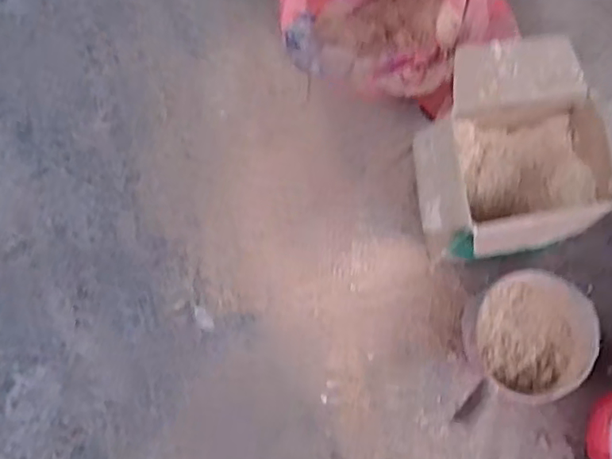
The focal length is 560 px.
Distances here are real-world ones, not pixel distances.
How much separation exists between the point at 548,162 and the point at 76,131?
957mm

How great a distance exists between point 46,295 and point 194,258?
287 millimetres

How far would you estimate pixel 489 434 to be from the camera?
1017 millimetres

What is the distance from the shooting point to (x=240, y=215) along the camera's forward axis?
1133mm

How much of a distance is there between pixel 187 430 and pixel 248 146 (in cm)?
56.4

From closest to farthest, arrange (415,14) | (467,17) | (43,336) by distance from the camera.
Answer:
(467,17), (43,336), (415,14)

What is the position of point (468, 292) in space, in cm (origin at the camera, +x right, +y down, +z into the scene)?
(31.7, 12.3, 107.9)

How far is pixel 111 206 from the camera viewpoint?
1157 mm

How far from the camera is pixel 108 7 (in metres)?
1.29

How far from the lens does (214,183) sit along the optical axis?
1170mm

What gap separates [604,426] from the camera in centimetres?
94.2

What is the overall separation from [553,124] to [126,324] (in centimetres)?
86.2

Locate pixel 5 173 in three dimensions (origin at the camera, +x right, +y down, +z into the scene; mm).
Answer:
(-626, -120, 1196)

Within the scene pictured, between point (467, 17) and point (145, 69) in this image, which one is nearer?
point (467, 17)

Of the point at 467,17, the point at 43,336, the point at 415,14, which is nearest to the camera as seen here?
the point at 467,17

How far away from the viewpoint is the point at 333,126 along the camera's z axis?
3.852ft

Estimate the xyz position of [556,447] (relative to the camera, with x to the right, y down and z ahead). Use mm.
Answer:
(458, 396, 1022)

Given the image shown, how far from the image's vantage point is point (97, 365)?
1.07 meters

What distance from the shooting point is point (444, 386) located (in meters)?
1.03

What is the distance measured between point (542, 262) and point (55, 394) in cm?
98.0

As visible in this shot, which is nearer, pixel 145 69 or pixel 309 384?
pixel 309 384

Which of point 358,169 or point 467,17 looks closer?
point 467,17

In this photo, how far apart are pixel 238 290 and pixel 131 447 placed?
12.70 inches
